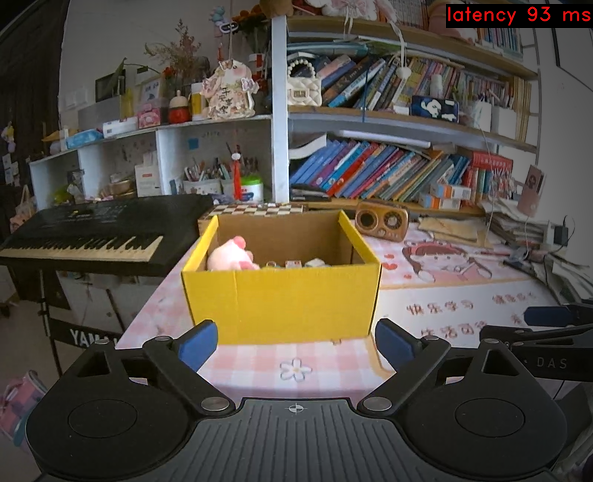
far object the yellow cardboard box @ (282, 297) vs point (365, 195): point (365, 195)
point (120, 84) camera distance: 83 centimeters
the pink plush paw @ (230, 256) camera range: 39 centimeters
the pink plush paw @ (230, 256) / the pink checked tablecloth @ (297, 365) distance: 18 centimeters
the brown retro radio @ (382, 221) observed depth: 67 centimeters
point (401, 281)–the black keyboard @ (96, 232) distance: 83 centimeters
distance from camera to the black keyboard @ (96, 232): 67 centimeters
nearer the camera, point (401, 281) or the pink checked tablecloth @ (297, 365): the pink checked tablecloth @ (297, 365)
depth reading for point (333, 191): 87 centimeters
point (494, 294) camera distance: 45 centimeters
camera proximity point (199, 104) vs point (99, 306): point (199, 104)
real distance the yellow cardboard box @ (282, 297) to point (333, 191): 62 centimeters
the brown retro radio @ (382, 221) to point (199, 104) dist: 63 centimeters
